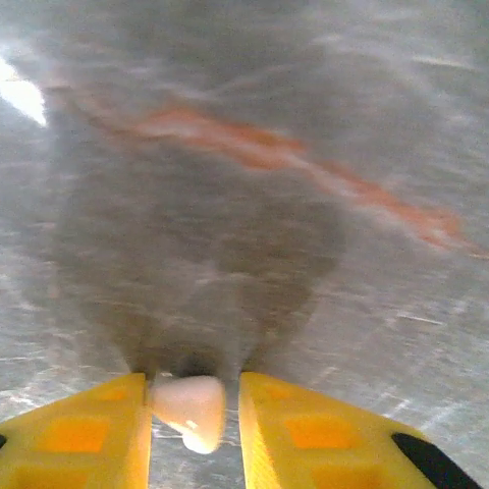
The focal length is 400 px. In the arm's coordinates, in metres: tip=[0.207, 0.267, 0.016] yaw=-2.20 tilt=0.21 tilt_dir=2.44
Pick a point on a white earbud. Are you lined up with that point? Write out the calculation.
White earbud: pixel (188, 408)
Spot straight below the gripper: (198, 390)
Gap right in the image ≈ -0.002 m
Gap up in the image ≈ 0.002 m
Image right, in the arm's axes = (cos(yaw), sin(yaw)) = (cos(-2.20), sin(-2.20)) = (-0.589, -0.808)
Image up, in the arm's axes = (-sin(yaw), cos(yaw)) = (0.808, -0.589)
Move = gap right × image right + gap up × image up = -0.002 × (-0.589, -0.808) + 0.002 × (0.808, -0.589) = (0.003, 0.000) m
Target = tip + move = (0.207, 0.267) + (0.003, 0.000) = (0.210, 0.267) m
Length of the move = √(0.003² + 0.000²) = 0.003 m
Lined up (within 0.02 m)? 0.003 < 0.02, so yes
